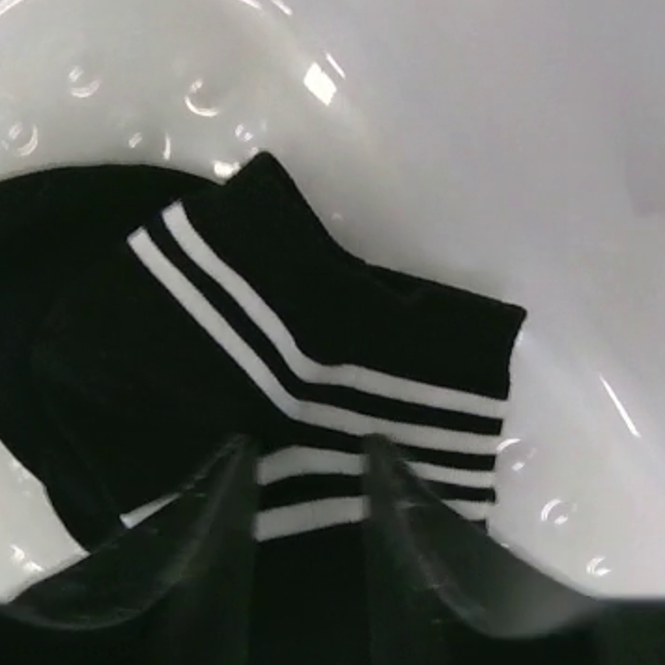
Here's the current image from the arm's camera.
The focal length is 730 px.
lateral gap from the jaws to the white perforated basket at (10,6): Left by 2 in.
camera-to-white perforated basket at (10,6) distance: 6 in.
